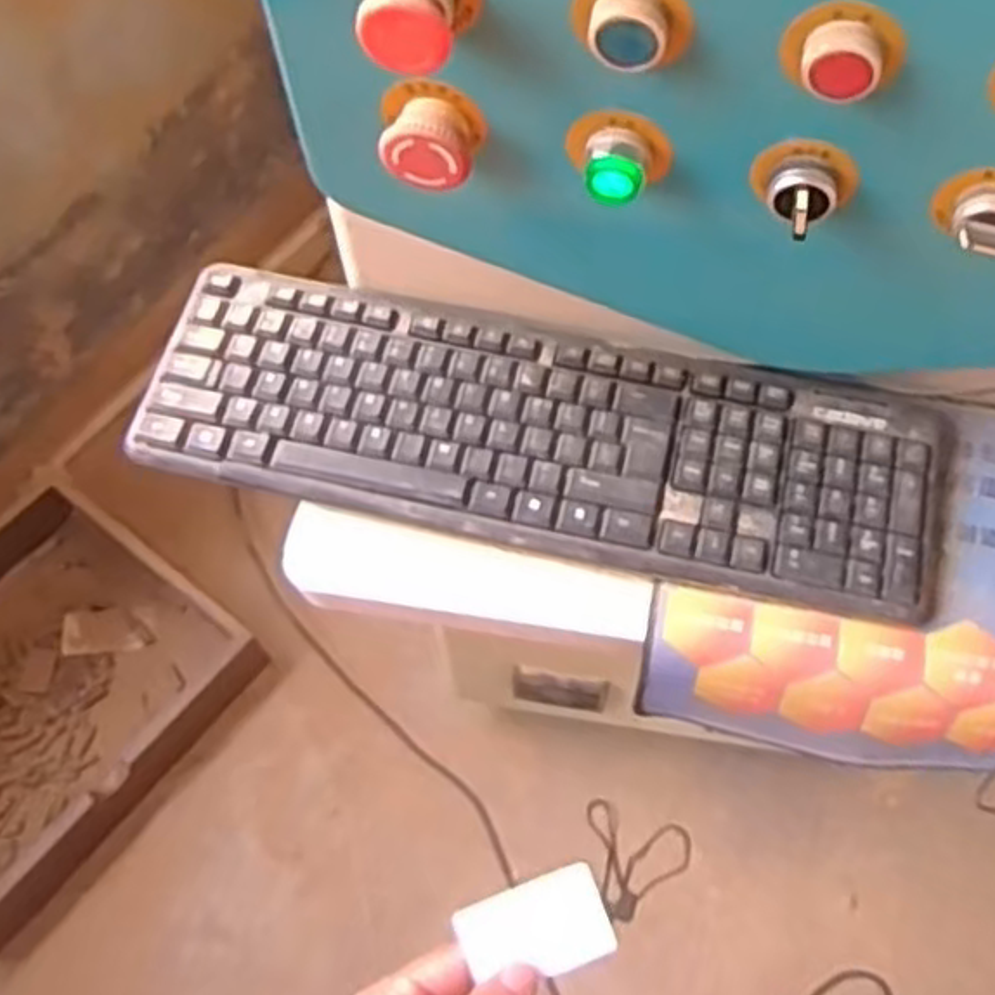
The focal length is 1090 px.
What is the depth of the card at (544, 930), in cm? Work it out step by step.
Endpoints: (463, 960), (606, 905)
True size ≈ 6.5 cm
Apparent size = √((606 - 463)² + (960 - 905)²) = 153 px
Depth = focal length × true size / apparent size = 1090 × 6.5 / 153 = 46.3 cm
